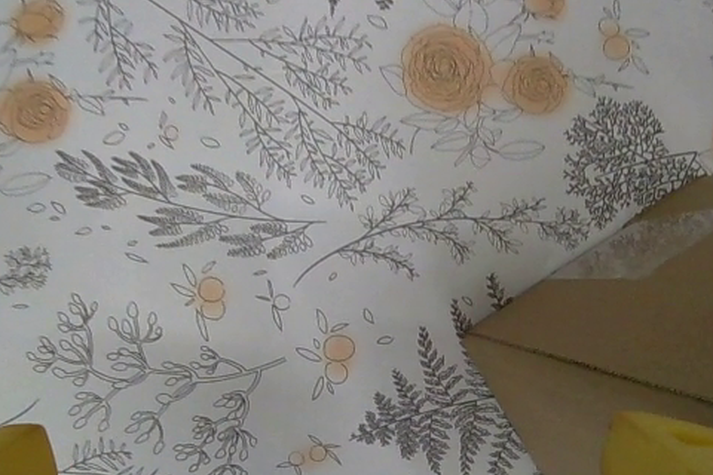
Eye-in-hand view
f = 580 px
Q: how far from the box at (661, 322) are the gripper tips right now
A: approx. 10.0 centimeters
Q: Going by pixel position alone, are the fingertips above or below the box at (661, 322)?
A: below
